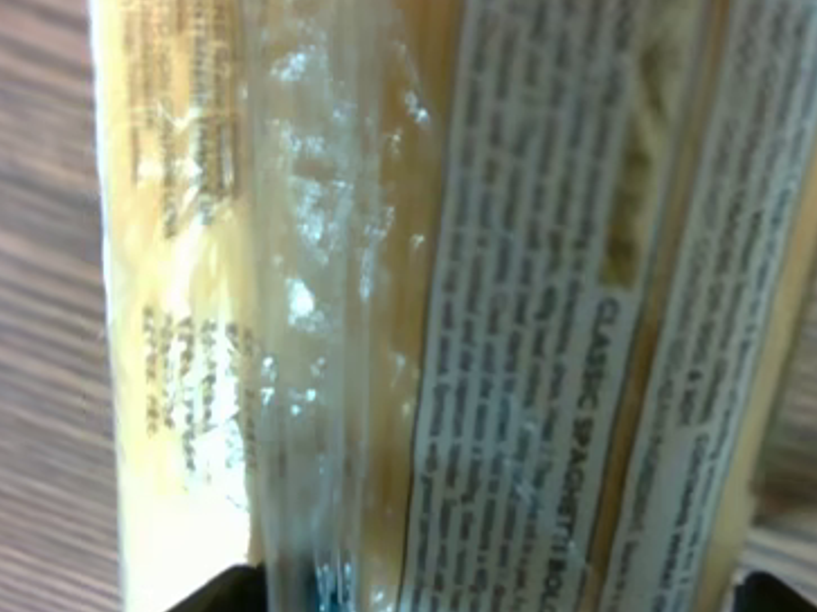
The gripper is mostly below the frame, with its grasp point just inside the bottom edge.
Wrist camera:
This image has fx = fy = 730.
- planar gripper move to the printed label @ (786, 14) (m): right: 0.03 / up: 0.07
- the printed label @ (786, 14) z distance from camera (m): 0.07
